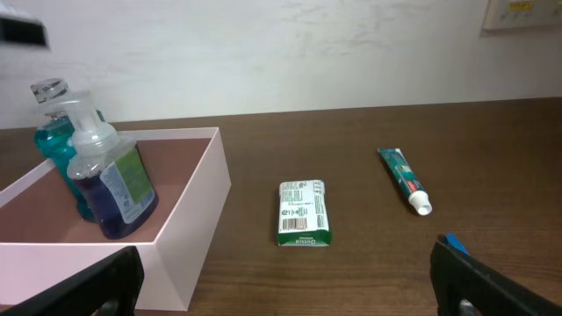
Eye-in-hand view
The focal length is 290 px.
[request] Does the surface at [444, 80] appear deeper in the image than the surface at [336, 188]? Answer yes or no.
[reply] yes
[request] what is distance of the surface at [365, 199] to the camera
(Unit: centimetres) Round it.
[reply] About 36 cm.
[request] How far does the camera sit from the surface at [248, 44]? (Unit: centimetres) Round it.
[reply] The surface at [248, 44] sits about 55 cm away.
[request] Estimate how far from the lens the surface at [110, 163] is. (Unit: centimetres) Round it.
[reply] It's about 30 cm away.
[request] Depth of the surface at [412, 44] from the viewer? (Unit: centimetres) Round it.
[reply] It's 53 cm away.
